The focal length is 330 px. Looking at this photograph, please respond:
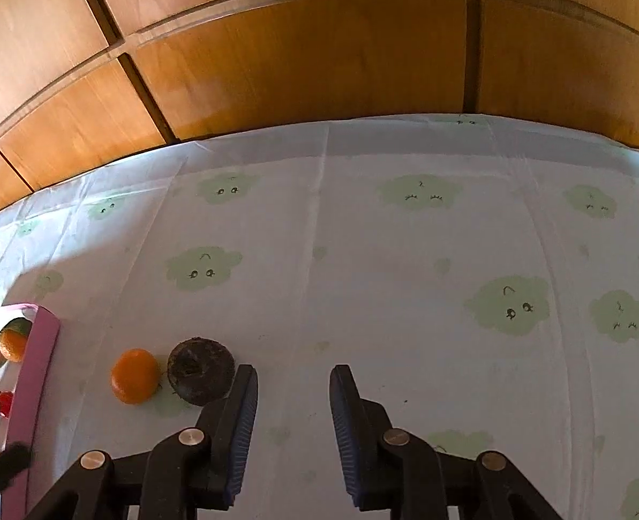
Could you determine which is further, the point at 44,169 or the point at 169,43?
the point at 44,169

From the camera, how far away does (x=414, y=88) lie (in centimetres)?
32.2

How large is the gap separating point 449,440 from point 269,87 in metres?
0.373

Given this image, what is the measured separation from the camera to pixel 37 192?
44.9cm

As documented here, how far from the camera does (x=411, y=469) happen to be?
63 mm

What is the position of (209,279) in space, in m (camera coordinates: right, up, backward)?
(-0.087, -0.014, -0.250)

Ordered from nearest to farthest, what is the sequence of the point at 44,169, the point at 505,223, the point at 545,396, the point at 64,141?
the point at 545,396
the point at 505,223
the point at 64,141
the point at 44,169

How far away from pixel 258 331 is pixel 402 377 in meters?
0.100

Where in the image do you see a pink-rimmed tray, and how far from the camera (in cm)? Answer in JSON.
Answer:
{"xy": [38, 373], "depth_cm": 20.1}

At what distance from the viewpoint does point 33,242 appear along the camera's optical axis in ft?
1.123

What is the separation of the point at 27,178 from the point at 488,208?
74.6cm

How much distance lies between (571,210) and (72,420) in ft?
1.536

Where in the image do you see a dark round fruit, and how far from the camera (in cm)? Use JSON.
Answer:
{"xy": [200, 363], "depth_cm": 18.4}

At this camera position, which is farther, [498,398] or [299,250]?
[299,250]

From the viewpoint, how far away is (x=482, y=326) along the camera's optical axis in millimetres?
195

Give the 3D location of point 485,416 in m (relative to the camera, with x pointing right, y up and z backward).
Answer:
(0.100, -0.089, -0.162)

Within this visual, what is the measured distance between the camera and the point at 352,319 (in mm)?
213

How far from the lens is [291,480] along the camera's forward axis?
15.7 centimetres

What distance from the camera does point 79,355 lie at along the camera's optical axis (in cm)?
22.3
